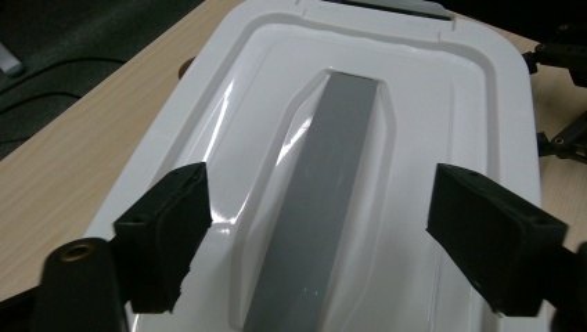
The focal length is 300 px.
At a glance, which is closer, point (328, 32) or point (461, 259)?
point (461, 259)

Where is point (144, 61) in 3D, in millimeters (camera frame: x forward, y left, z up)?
(351, 175, 123)

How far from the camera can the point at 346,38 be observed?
175mm

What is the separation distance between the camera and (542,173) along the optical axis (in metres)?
0.27

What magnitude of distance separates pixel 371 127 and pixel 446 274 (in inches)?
2.89

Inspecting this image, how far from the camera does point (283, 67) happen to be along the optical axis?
168 mm

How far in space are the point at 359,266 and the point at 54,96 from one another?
1434mm

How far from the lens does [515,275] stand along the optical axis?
0.06 m

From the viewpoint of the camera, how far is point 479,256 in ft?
0.24

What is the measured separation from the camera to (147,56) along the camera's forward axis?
35.6 cm

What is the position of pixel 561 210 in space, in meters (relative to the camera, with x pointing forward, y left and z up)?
(0.254, -0.228, -0.038)

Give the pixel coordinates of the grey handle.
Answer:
[326,192]

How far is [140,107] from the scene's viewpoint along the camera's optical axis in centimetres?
32.0

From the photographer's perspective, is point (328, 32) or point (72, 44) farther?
point (72, 44)

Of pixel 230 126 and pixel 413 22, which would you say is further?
pixel 413 22

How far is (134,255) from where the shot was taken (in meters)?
0.07

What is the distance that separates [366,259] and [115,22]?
1627mm

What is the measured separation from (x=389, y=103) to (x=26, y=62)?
64.03 inches
